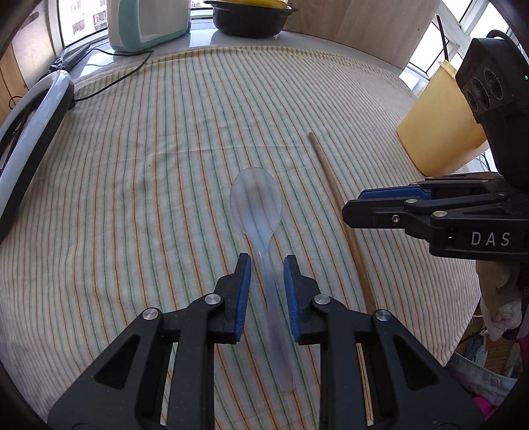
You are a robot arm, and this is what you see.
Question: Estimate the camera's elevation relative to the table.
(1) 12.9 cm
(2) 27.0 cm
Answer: 1

